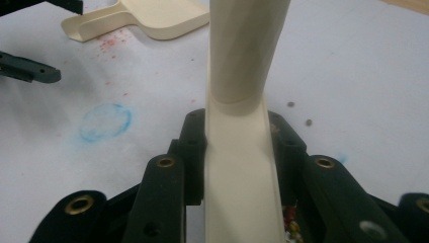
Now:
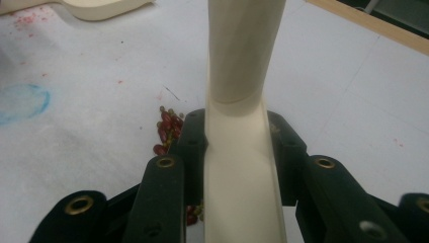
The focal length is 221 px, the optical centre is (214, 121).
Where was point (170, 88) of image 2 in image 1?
hidden
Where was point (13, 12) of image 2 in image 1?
[99, 36]
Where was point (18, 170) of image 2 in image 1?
[108, 188]
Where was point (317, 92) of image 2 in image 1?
[414, 113]
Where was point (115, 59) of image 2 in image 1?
[187, 77]
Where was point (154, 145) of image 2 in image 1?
hidden
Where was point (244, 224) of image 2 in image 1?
moved
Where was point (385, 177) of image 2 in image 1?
out of view
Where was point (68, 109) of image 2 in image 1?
[147, 129]
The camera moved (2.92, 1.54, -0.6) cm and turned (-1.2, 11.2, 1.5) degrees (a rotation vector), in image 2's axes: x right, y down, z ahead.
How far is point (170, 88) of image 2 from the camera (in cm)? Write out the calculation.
Match in image 1: hidden, so can't triangulate
Depth by eye ≈ 21.7 cm
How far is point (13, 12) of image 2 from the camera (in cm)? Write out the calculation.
Match in image 1: (99, 36)
Lens distortion: small
With the camera's turn undone = (99, 36) rotated by (1.2, -11.2, -1.5) degrees = (33, 23)
Shift in x = 33 - 13 = 20 px
Pixels from centre = 33 - 214 = -181 px
Depth = (focal length · move right - pixels from centre · move ahead) / shift = (221 · 2.92 - (-181) · (-0.6)) / 20 = (645.32 - 108.6) / 20 = 536.72 / 20 = 26.8 cm
